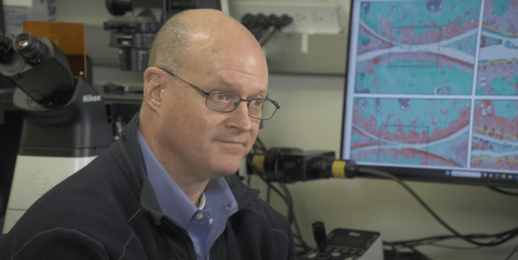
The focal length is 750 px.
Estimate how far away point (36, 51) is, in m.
1.105
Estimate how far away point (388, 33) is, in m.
1.392
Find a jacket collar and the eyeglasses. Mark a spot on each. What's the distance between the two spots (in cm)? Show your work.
Jacket collar: at (145, 184), depth ≈ 97.8 cm
Eyeglasses: at (234, 100), depth ≈ 99.4 cm
Offset across the image ≈ 16.0 cm
Depth offset = 99.4 - 97.8 = 1.6 cm
Total distance = sqrt(offset across the image^2 + depth offset^2) = sqrt(16.0^2 + 1.6^2) = 16.1 cm
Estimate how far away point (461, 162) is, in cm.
133.9
